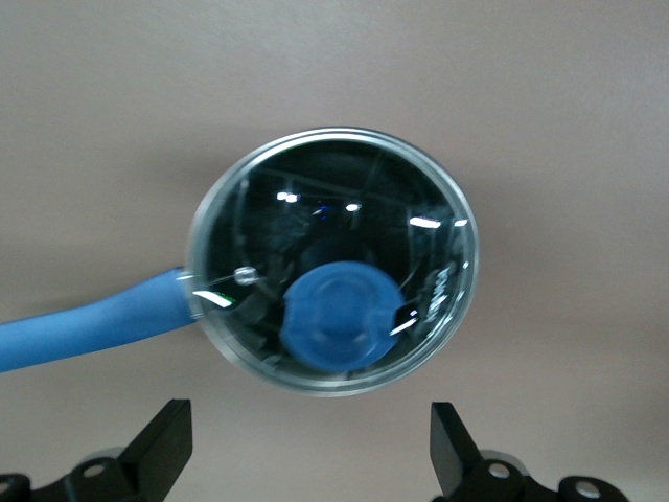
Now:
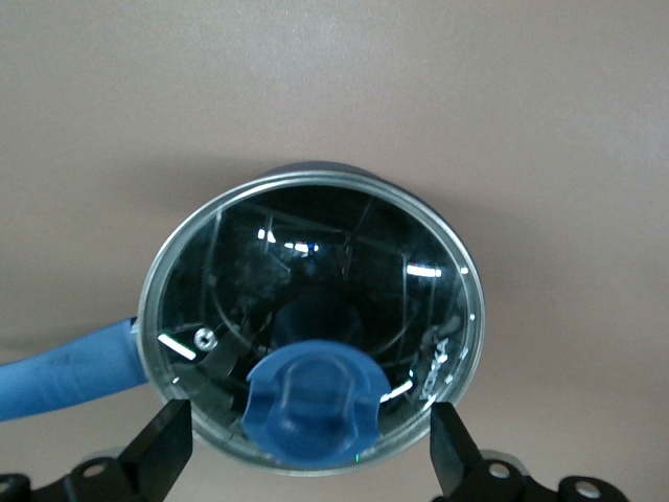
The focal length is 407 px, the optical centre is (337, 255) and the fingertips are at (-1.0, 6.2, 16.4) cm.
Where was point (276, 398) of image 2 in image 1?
[310, 314]
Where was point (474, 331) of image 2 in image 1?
[468, 275]
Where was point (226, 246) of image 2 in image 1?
[252, 207]
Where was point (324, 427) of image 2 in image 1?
[349, 338]
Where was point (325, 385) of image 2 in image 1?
[348, 303]
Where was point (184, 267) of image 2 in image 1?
[226, 215]
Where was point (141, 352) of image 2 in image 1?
[188, 297]
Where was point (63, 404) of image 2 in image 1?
[124, 339]
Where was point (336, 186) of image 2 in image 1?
[350, 141]
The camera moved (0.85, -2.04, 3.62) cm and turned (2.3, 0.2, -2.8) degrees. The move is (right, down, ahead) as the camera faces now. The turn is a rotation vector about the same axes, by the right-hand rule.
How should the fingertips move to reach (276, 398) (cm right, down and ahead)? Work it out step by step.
Match in image 1: (310, 314)
Lens distortion: small
Corrected for the turn = (310, 314) rotated by (-2.3, -0.2, 2.8) degrees = (305, 329)
Disparity in y = 329 − 398 = -69 px
Pixels from centre = 329 − 255 = 74 px
Depth = (focal length × move down − pixels from centre × move ahead) ÷ disparity = (407 × (-2.04) − 74 × 3.62) ÷ (-69) = (-830.28 − 267.88) ÷ (-69) = -1098.16 ÷ (-69) = 15.9 cm
Right of the camera = (x − centre x) × depth ÷ focal length = (276 − 337) × 15.9 ÷ 407 = -2.4 cm
Down from the camera = (y − centre y) × depth ÷ focal length = (398 − 255) × 15.9 ÷ 407 = 5.6 cm
Offset = (right, down, depth) − fingertips = (-2.4, 5.6, 15.9) − (-1.0, 6.2, 16.4) = (-1.4, -0.6, -0.5) cm
Between the fingers? yes
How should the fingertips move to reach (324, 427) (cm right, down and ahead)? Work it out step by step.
Match in image 1: (349, 338)
Lens distortion: small
Corrected for the turn = (349, 338) rotated by (-2.3, -0.2, 2.8) degrees = (343, 356)
Disparity in y = 356 − 427 = -71 px
Pixels from centre = 356 − 255 = 101 px
Depth = (focal length × move down − pixels from centre × move ahead) ÷ disparity = (407 × (-2.04) − 101 × 3.62) ÷ (-71) = (-830.28 − 365.62) ÷ (-71) = -1195.9 ÷ (-71) = 16.8 cm
Right of the camera = (x − centre x) × depth ÷ focal length = (324 − 337) × 16.8 ÷ 407 = -0.5 cm
Down from the camera = (y − centre y) × depth ÷ focal length = (427 − 255) × 16.8 ÷ 407 = 7.1 cm
Offset = (right, down, depth) − fingertips = (-0.5, 7.1, 16.8) − (-1.0, 6.2, 16.4) = (0.5, 0.9, 0.4) cm
Between the fingers? maybe
